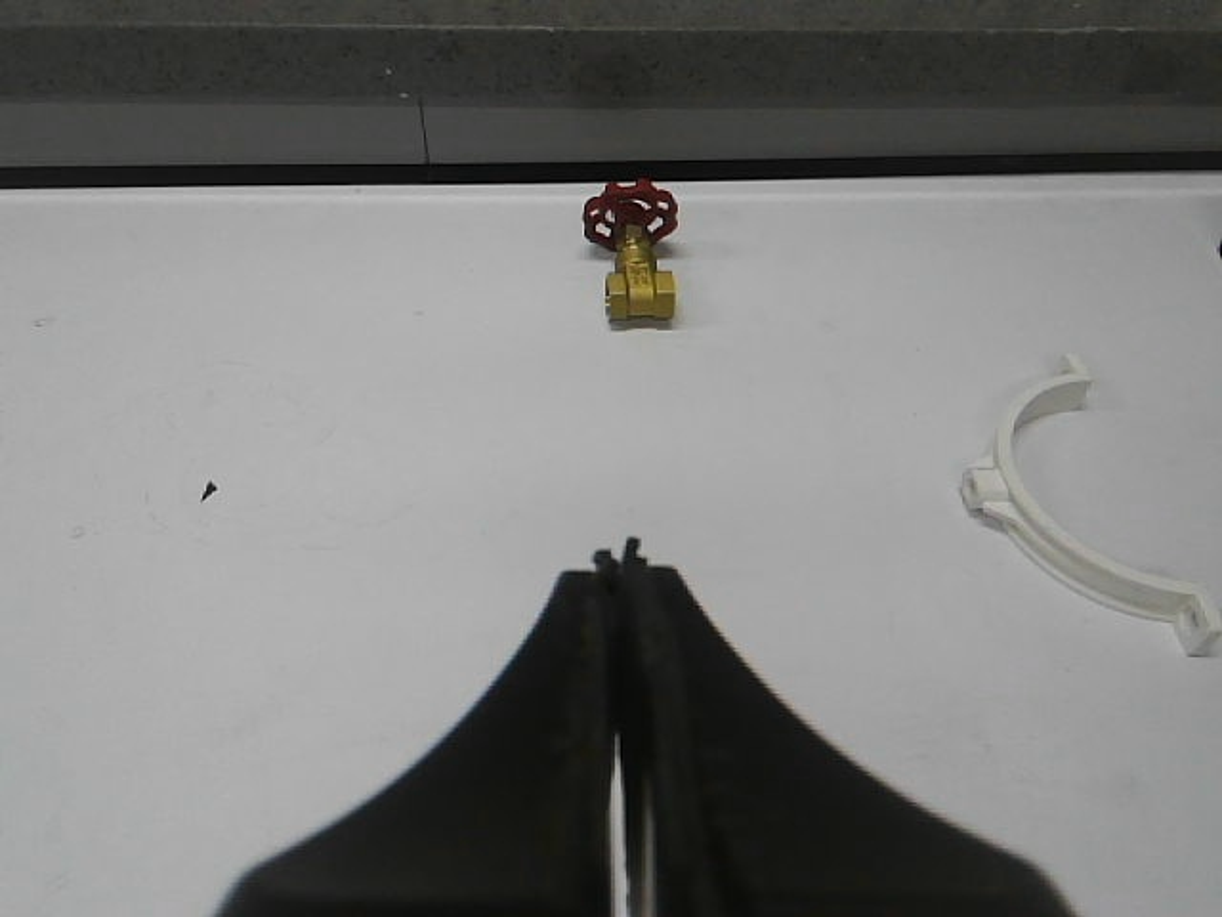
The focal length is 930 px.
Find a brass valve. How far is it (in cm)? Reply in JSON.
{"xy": [631, 218], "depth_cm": 50.3}
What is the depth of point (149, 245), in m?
0.518
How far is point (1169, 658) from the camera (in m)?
0.364
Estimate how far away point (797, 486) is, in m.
0.417
